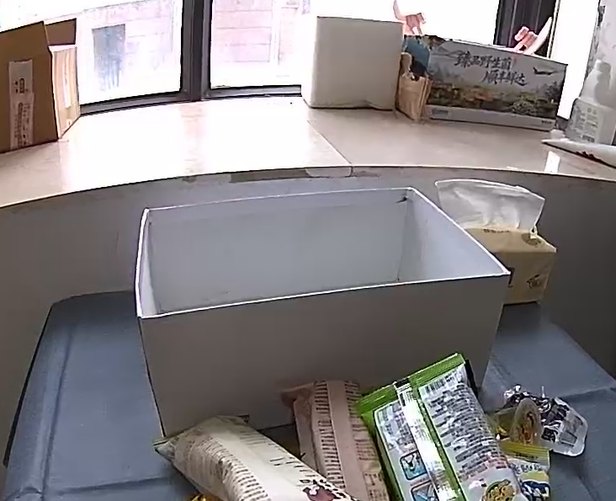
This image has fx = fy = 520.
### how far away is the surface at x=60, y=490 from the camera in this shot
33.6 centimeters

### Is the surface at x=167, y=101 in front of the surface at x=598, y=311, as seen from the camera? Write 1 for yes and 0 for no.
0

### At what distance from the camera does the surface at x=492, y=361 appear?
48.2 centimeters

